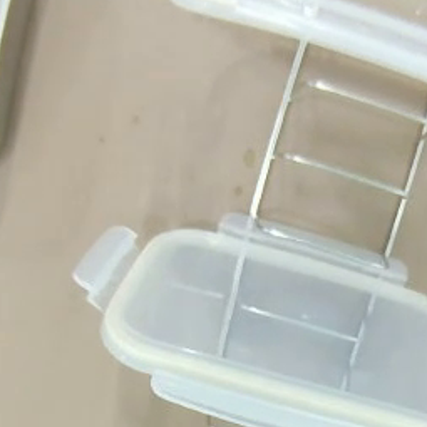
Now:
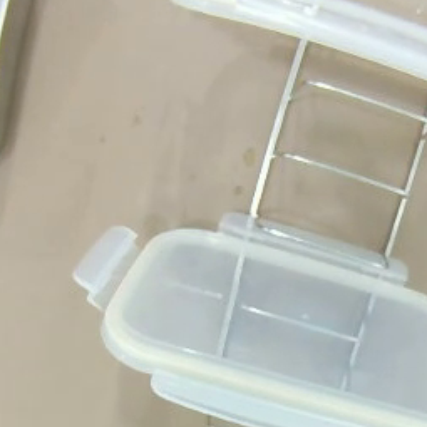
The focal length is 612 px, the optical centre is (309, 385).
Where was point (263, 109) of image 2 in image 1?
[263, 110]
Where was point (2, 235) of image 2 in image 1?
[3, 235]
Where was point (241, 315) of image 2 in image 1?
[242, 315]
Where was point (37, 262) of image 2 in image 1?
[38, 262]
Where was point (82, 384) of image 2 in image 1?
[83, 384]
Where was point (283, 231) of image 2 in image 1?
[283, 232]
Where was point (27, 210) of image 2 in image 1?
[28, 210]
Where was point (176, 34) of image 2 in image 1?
[176, 35]
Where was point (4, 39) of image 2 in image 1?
[5, 40]
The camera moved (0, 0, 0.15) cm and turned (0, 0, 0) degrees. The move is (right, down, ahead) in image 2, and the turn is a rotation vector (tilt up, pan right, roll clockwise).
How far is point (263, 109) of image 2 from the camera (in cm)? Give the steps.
Same point in image 1: (263, 110)
Lens distortion: too large to triangulate
Depth by eye ≈ 35.9 cm
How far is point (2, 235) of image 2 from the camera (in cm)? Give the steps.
Same point in image 1: (3, 235)
Lens distortion: too large to triangulate
Depth by eye ≈ 38.2 cm
